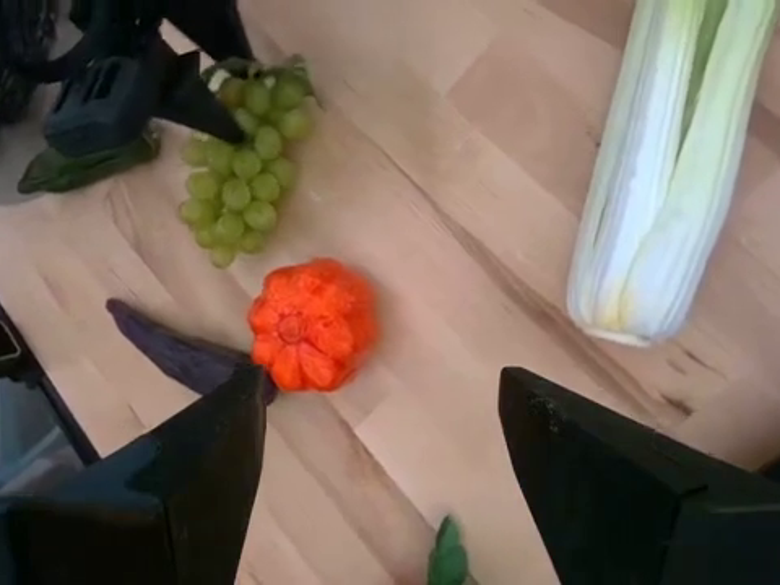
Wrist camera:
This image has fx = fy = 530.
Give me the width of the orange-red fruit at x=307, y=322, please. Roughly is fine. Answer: 7 cm
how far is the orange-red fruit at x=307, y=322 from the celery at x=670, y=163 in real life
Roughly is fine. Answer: 19 cm
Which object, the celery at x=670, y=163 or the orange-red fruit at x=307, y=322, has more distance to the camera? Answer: the orange-red fruit
